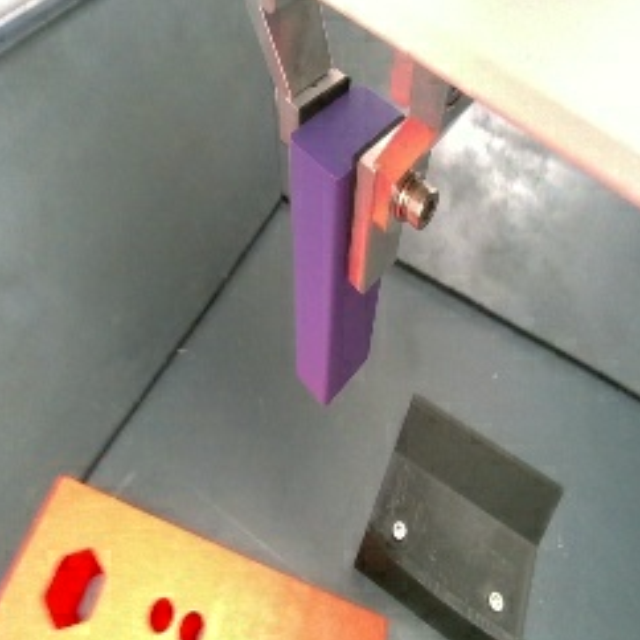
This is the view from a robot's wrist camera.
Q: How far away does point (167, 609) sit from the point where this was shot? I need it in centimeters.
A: 25.8 centimeters
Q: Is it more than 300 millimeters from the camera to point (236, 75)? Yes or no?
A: yes
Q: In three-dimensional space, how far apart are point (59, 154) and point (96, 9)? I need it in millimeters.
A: 102 millimeters
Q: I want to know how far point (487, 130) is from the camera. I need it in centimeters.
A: 39.7 centimeters
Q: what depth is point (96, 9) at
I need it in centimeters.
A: 34.1 centimeters
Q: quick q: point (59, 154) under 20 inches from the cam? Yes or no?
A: yes
